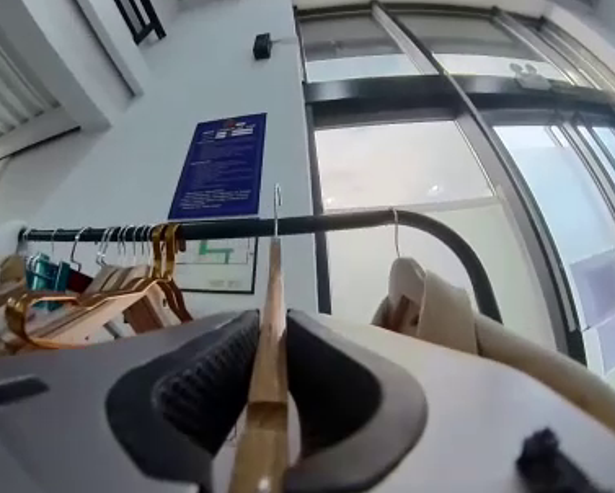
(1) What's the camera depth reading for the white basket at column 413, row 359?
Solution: can't see any white basket
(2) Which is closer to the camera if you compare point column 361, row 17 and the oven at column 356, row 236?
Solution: no oven visible
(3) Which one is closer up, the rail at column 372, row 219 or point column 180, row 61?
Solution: the rail at column 372, row 219
